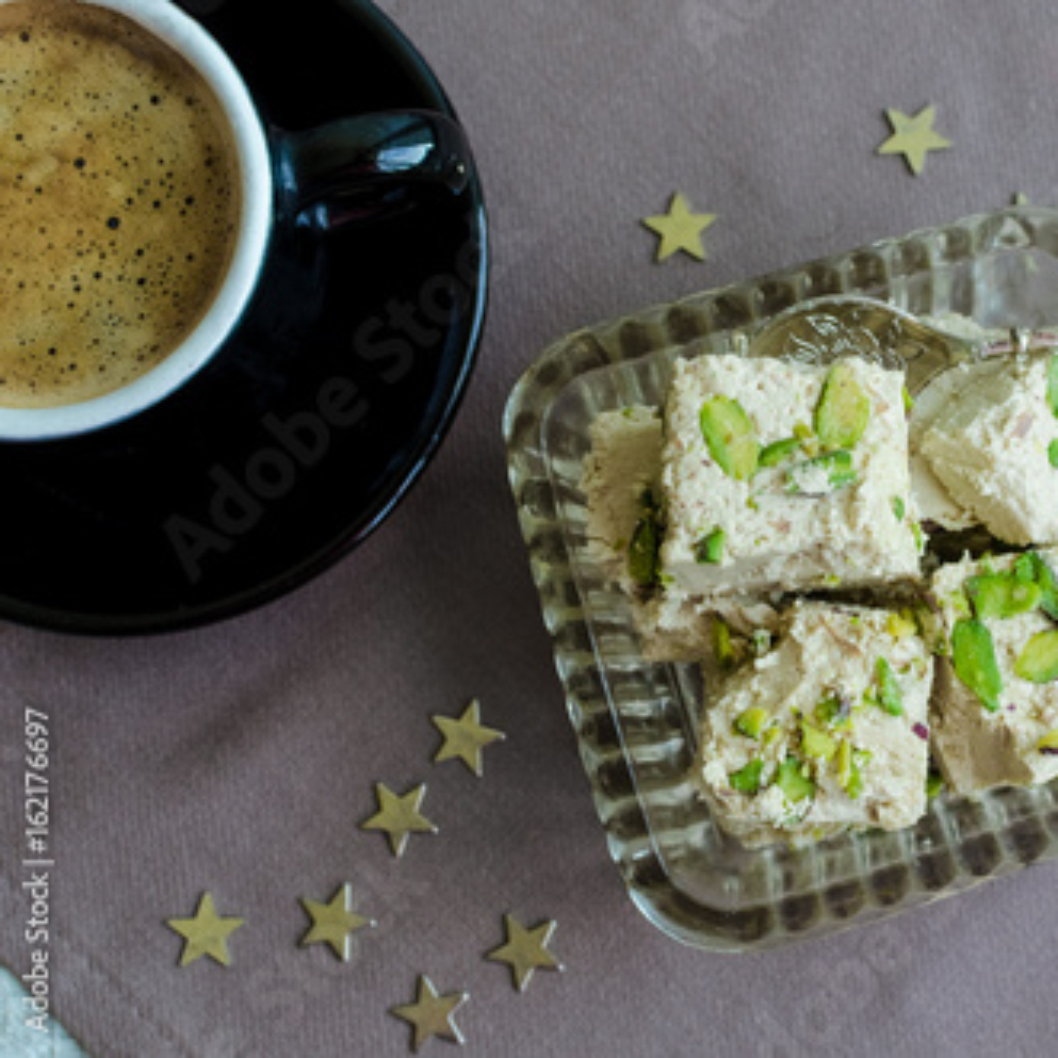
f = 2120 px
| the chopped pistachio at 976,663 depth from viewpoint | 361 millimeters |
| the glass square dish at 666,695 camera distance | 388 millimeters |
| closer to camera (the point at 420,810 vs the halva piece at 784,477) | the halva piece at 784,477 |
